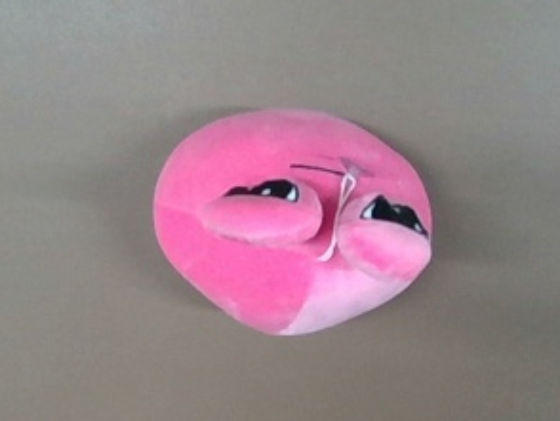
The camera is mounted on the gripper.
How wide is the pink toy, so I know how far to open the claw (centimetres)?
16.2
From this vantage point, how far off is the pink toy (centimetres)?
37.8
